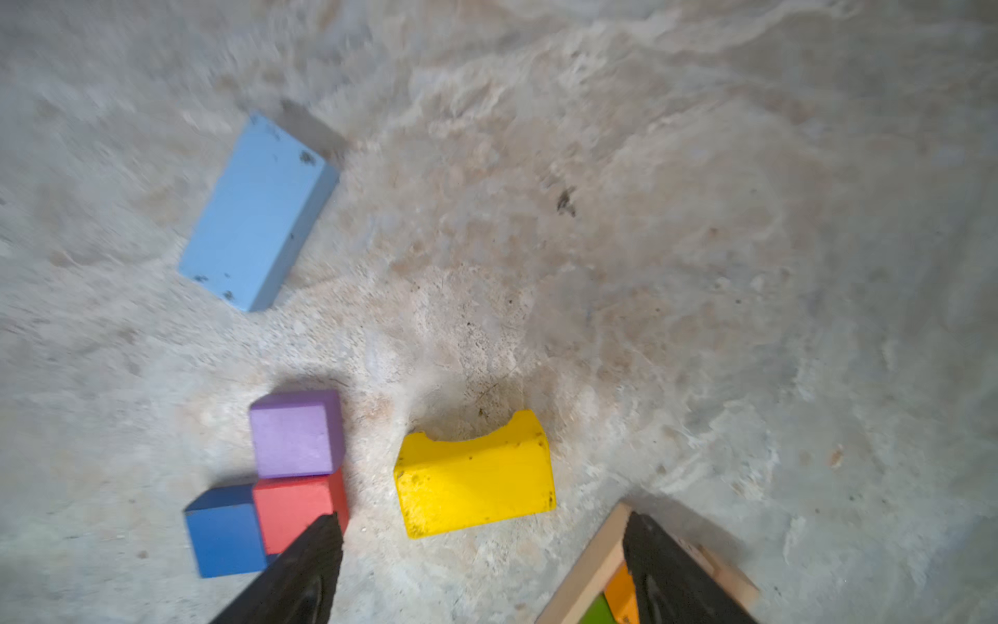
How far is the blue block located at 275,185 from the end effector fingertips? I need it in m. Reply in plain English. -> The gap between the jaw tips and the blue block located at 275,185 is about 0.127 m.
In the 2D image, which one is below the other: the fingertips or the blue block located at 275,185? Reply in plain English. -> In the 2D image, the fingertips are below the blue block located at 275,185.
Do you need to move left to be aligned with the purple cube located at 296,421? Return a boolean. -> true
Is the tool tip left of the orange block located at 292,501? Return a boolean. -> false
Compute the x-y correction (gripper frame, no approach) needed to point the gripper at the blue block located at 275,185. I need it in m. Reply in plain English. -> To line the gripper up with the blue block located at 275,185 in its own frame, it should move 0.071 m left and 0.077 m up.
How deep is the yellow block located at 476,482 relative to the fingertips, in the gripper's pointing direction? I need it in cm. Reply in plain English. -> Along the tool axis, the yellow block located at 476,482 sits beyond the tool tip by 3.3 cm.
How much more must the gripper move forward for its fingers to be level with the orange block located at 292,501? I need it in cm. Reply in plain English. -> Along the gripper's pointing direction, the orange block located at 292,501 lies ahead of the fingertips by 3.9 cm.
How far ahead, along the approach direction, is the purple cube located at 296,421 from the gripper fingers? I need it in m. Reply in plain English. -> Along where the gripper points, the separation between its tips and the purple cube located at 296,421 is 0.048 m.
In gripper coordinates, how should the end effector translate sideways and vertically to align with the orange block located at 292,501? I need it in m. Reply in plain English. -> To center the orange block located at 292,501 on the tool axis, the gripper moves 0.075 m left and 0.033 m down.
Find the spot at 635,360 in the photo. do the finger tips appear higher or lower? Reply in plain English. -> The finger tips are lower in the photo.
